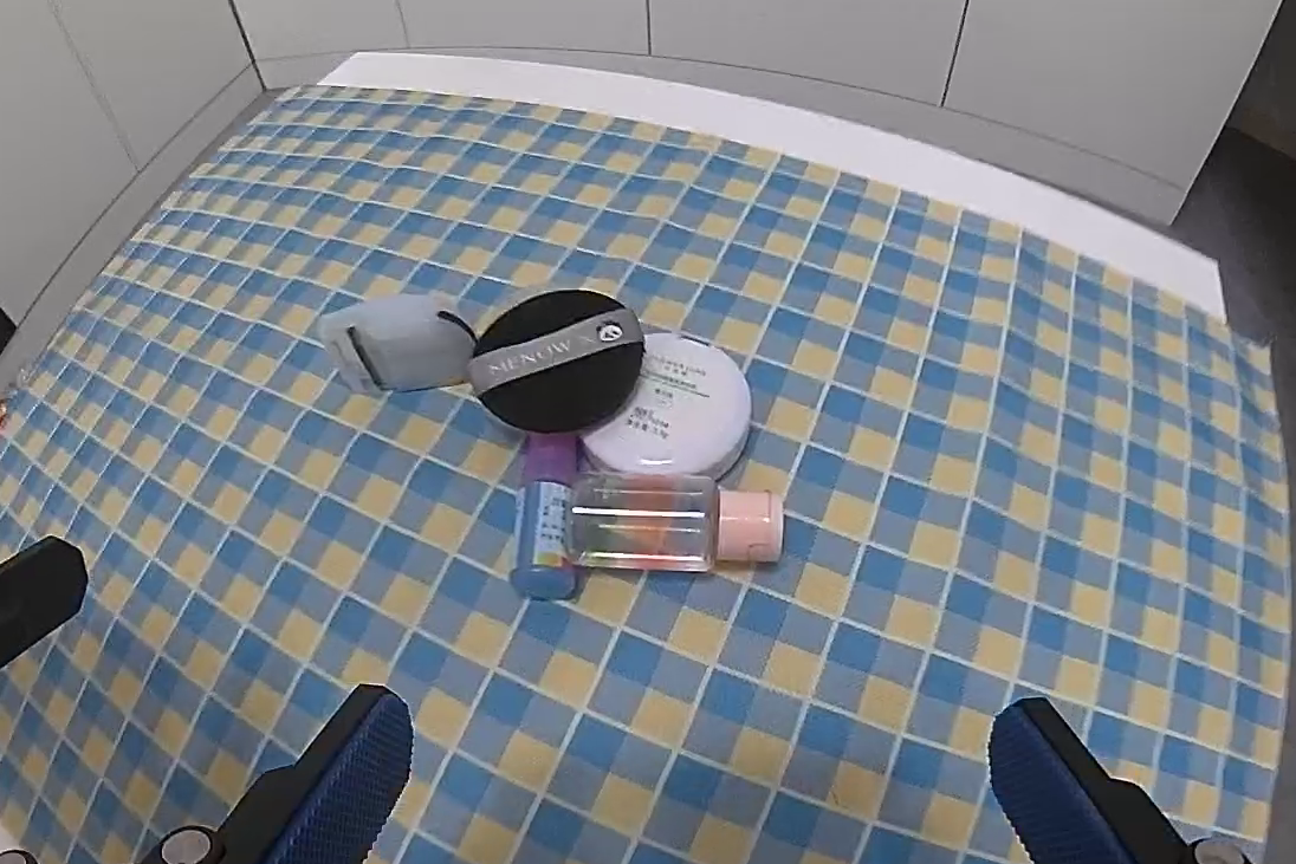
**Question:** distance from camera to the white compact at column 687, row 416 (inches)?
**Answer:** approx. 8.9 inches

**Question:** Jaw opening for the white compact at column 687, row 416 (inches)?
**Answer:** approx. 1.5 inches

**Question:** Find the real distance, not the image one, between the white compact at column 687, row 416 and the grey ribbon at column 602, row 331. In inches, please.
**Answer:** approx. 1.5 inches

